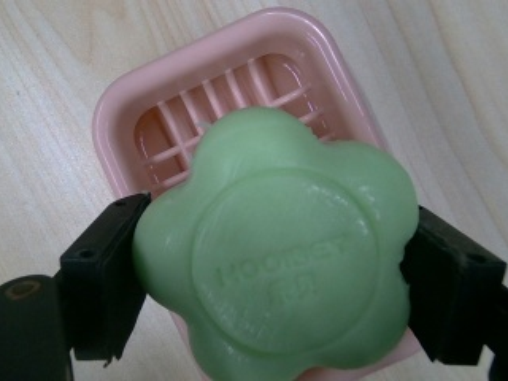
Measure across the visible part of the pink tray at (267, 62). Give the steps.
Real size ≈ 8.2 cm
Edges: (94, 127), (348, 73)
Apparent size = √((348 − 94)² + (127 − 73)²) = 260 px
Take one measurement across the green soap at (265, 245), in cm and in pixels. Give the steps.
Real size ≈ 5.9 cm
Edges: (136, 234), (400, 257)
Apparent size = √((400 − 136)² + (257 − 234)²) = 265 px
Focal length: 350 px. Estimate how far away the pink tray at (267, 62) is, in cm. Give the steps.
Distance from the camera = focal length × real size ÷ apparent size = 350 × 8.2 ÷ 260 = 11.0 cm
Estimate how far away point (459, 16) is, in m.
0.136
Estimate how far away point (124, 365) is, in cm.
14.5
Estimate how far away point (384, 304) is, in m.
0.074
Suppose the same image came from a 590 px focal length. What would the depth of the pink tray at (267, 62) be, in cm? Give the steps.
Distance from the camera = focal length × real size ÷ apparent size = 590 × 8.2 ÷ 260 = 18.6 cm
